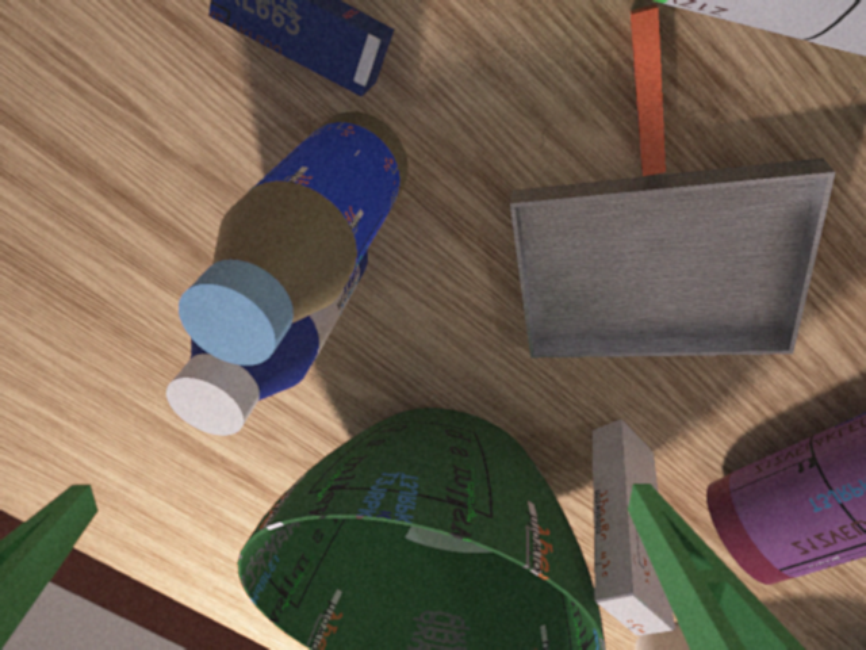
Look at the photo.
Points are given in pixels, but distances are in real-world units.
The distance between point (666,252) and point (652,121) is 6.3 centimeters.
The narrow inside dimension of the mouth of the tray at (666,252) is 8.5 centimeters.
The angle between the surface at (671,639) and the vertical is 5°.
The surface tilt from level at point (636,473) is 90°.
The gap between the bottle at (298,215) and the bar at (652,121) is 9.8 centimeters.
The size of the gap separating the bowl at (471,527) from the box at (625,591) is 0.5 centimeters.
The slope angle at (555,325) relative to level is 0°.
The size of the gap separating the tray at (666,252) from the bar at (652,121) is 0.4 centimeters.
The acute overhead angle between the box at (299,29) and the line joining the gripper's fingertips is 23°.
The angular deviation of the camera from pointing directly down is 40°.
